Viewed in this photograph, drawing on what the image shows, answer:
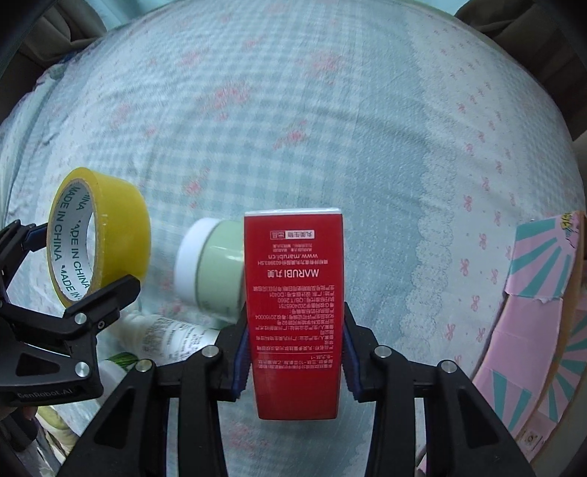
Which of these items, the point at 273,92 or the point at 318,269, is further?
the point at 273,92

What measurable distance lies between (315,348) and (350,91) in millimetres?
220

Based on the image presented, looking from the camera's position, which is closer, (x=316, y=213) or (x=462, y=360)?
(x=316, y=213)

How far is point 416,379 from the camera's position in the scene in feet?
0.197

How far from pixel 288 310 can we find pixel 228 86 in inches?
8.96

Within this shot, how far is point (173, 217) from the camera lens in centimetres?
18.6

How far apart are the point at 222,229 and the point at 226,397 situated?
9.4cm

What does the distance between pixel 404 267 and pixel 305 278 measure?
0.118 meters

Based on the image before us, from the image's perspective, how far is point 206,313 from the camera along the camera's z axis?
12.8cm

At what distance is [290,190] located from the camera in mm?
181

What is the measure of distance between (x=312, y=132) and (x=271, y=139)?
3.6 centimetres

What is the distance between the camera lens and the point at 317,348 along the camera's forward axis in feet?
0.286

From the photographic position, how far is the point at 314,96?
0.186 metres

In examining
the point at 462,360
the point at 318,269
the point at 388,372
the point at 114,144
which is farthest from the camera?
the point at 114,144

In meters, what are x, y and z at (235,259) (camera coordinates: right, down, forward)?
(-0.031, 0.011, 0.120)

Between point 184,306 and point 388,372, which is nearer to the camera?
point 388,372

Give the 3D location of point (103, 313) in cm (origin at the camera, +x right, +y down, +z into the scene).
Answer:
(-9.3, 3.5, 7.7)

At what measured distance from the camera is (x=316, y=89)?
187 millimetres

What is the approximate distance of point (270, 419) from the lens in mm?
86

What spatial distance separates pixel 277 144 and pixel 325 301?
0.479 feet

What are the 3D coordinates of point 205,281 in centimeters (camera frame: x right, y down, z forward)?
(-4.9, 2.3, 11.8)

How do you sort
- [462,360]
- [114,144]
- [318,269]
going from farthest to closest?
[114,144]
[462,360]
[318,269]

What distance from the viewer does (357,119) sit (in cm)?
18.1
